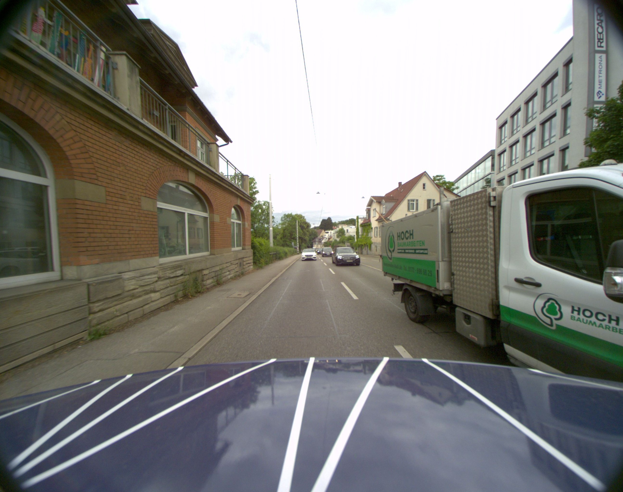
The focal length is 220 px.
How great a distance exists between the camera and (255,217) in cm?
5900

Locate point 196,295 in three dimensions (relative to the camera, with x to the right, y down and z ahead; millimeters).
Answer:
(-3666, 1496, 6900)

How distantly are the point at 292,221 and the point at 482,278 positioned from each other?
74.1m

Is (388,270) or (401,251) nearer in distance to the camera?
(401,251)

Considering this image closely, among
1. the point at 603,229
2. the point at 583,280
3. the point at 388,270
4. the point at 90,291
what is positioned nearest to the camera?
the point at 583,280

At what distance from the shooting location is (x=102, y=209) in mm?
3982

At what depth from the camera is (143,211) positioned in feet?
16.3

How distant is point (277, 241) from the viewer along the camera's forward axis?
70.6m

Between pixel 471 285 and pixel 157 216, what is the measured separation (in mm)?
6792

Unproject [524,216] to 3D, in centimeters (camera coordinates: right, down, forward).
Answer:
(230, -35, 237)

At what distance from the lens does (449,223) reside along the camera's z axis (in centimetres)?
310

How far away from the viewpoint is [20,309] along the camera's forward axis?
2.77 metres

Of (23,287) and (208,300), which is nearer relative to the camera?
(23,287)

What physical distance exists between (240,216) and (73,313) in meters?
9.32

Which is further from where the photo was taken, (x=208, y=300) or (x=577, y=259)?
(x=208, y=300)

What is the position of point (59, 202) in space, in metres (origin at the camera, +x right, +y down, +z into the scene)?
(-3.94, -0.71, 3.40)

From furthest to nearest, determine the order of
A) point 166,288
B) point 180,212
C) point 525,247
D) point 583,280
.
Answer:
1. point 180,212
2. point 166,288
3. point 525,247
4. point 583,280

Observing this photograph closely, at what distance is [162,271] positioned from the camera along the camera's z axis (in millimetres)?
5622

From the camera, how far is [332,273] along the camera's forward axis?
1347 centimetres

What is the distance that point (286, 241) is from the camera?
75.5 m

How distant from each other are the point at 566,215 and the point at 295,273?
40.8ft

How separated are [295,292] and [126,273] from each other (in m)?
4.98

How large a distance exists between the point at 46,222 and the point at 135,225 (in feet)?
4.55
